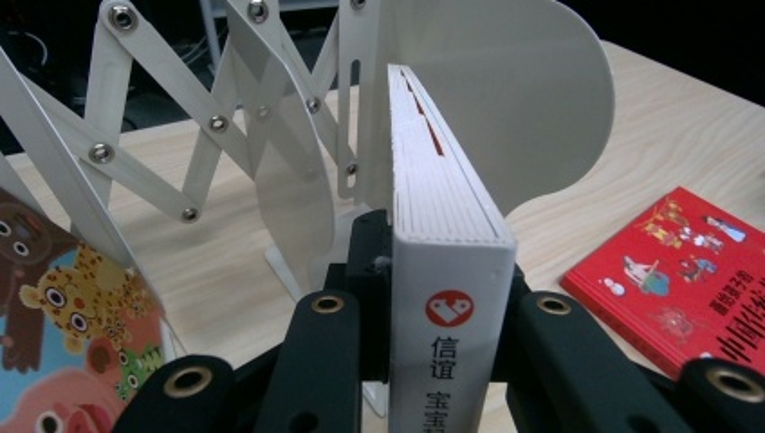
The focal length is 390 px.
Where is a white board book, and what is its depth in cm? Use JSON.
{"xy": [453, 235], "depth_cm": 6.0}
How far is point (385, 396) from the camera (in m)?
0.201
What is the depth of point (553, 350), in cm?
6.0
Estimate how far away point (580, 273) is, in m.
0.258
